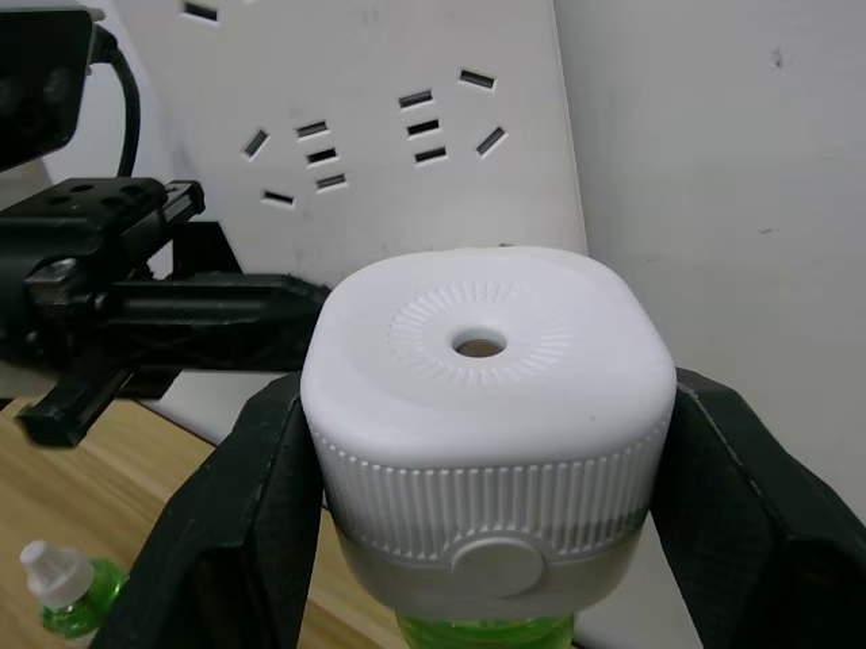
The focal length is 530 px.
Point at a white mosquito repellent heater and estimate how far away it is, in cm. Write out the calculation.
Position in the image: (487, 364)
Opposite edges: (315, 448), (662, 448)
Size in the image = 662 - 315 = 347 px
Actual size ~ 4.9 cm
Depth = focal length * actual size / size in the image = 530 * 4.9 / 347 = 7.5 cm
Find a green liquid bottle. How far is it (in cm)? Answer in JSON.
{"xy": [481, 630], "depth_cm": 8.7}
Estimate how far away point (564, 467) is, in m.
0.067
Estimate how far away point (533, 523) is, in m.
0.070
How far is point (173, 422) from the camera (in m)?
0.461
